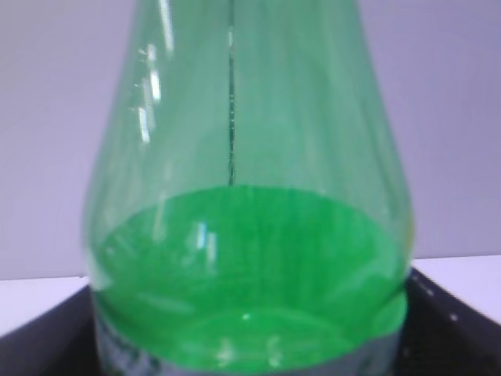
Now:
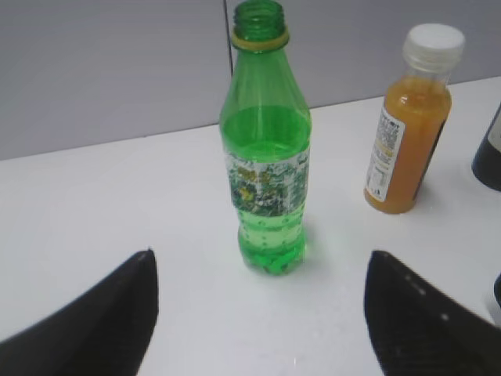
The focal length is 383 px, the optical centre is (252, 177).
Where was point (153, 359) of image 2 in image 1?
out of view
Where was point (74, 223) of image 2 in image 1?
out of view
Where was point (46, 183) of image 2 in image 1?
out of view
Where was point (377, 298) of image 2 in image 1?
on the gripper
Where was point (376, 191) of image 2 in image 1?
out of view
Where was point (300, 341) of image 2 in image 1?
out of view
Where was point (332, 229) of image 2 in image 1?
out of view
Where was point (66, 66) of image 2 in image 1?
out of view
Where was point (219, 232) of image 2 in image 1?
out of view
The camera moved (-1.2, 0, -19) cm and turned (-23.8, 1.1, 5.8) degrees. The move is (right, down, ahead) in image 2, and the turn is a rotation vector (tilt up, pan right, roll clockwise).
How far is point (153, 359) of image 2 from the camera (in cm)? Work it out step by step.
Same point in image 1: out of view, so can't triangulate
Depth ≈ 28.8 cm
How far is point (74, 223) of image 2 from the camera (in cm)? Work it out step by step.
Same point in image 1: out of view, so can't triangulate
Depth ≈ 37.5 cm
